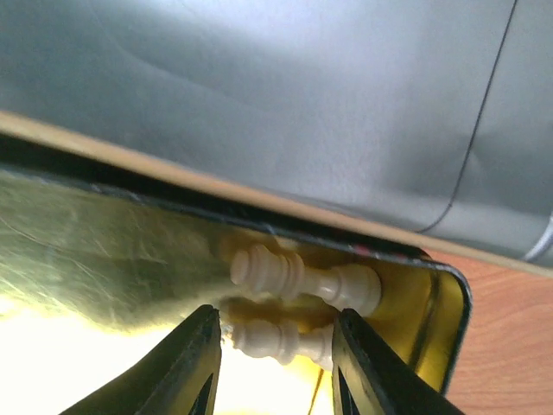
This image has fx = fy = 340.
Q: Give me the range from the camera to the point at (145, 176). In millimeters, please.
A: About 54 mm.
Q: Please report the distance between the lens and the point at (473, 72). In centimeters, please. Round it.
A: About 14 cm.
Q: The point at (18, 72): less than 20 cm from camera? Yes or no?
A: Yes.
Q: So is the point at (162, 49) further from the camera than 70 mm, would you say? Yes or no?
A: Yes.
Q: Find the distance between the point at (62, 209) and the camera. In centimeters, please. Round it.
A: About 9 cm.
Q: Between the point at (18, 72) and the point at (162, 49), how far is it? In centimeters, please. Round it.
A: About 4 cm.
